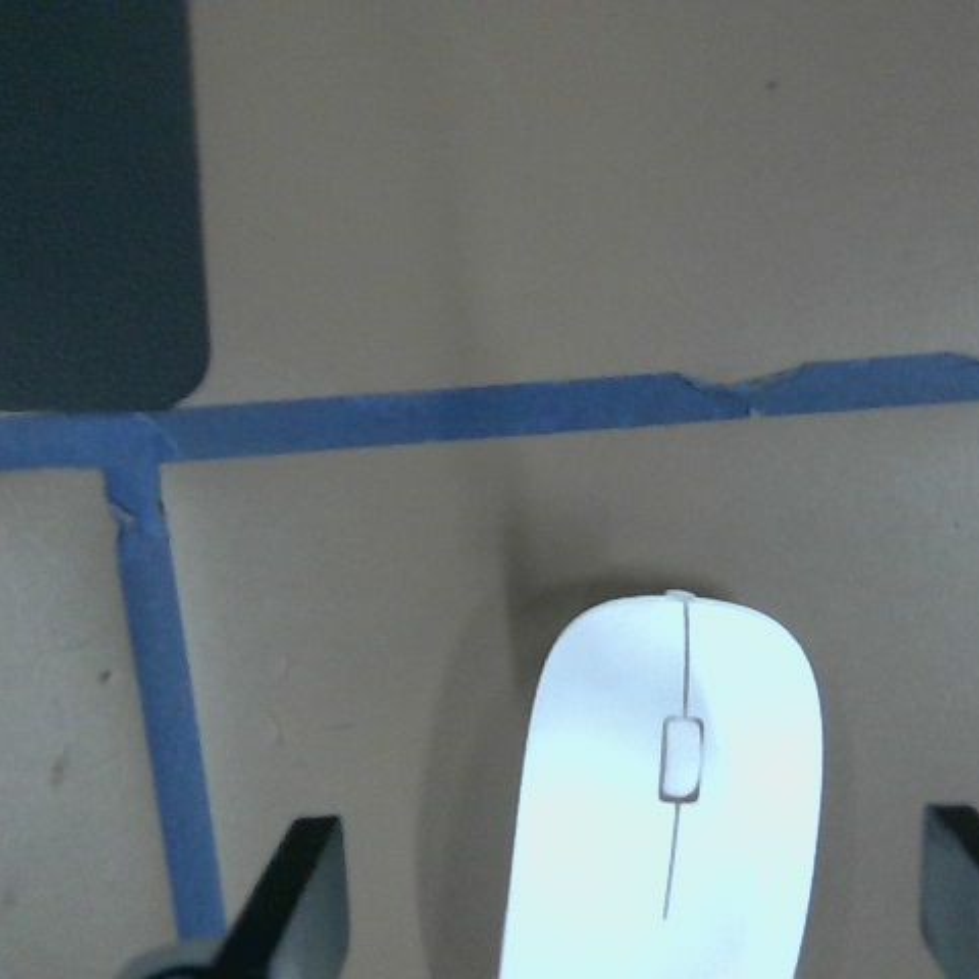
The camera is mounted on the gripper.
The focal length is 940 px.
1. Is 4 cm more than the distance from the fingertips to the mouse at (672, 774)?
yes
